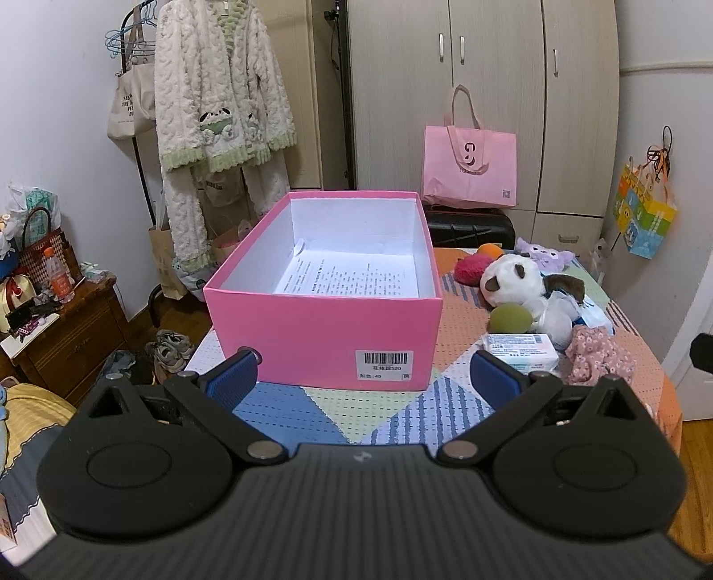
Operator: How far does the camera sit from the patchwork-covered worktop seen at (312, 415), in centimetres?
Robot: Roughly 28.2 centimetres
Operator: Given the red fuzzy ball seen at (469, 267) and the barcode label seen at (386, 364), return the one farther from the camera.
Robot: The red fuzzy ball
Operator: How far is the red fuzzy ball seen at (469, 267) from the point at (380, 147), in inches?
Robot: Roughly 31.9 inches
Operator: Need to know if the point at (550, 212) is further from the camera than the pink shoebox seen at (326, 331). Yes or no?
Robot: Yes
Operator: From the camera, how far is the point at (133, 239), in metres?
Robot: Roughly 1.256 metres
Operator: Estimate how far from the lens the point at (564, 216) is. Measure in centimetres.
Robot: Roughly 113.6 centimetres
